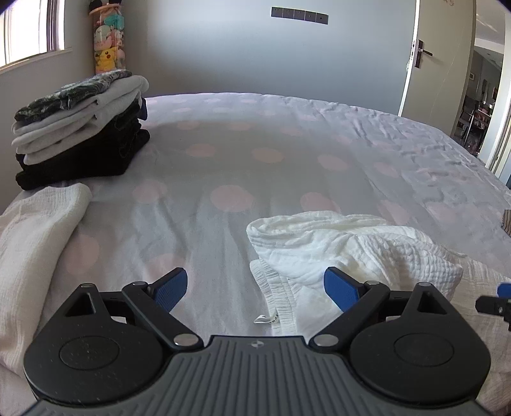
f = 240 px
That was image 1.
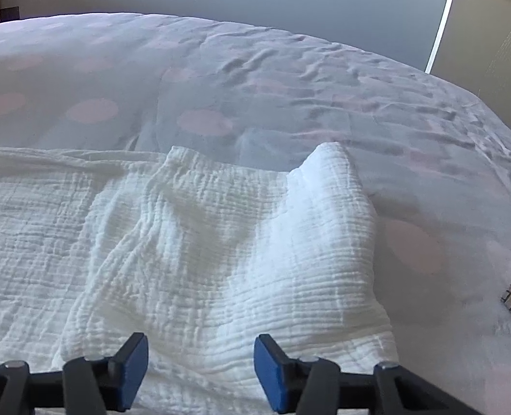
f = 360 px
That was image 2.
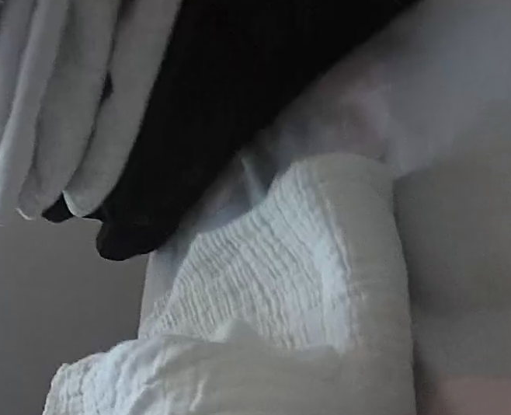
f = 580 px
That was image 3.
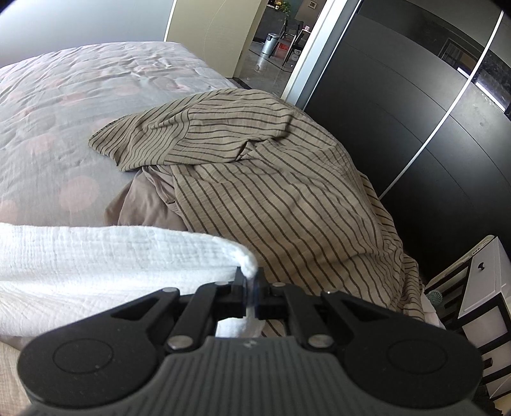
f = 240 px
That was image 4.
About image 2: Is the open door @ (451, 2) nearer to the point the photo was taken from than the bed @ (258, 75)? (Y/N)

N.

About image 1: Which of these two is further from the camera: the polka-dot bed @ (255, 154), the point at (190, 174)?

The polka-dot bed @ (255, 154).

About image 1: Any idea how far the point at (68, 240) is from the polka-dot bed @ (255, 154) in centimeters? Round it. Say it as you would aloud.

Forty centimetres.

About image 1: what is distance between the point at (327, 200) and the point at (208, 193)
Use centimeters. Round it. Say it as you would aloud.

Twenty centimetres.

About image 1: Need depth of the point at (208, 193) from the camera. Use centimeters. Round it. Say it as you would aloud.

Thirty-nine centimetres.

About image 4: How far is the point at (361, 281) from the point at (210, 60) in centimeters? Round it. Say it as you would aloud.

Two hundred eleven centimetres.

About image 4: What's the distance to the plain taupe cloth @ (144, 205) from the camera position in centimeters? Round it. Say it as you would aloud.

Twenty-eight centimetres.

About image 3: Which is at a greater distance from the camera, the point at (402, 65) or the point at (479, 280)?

The point at (402, 65).

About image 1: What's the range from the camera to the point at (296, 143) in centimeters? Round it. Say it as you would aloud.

Fifty-six centimetres.

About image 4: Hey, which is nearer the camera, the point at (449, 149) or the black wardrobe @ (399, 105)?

The point at (449, 149).

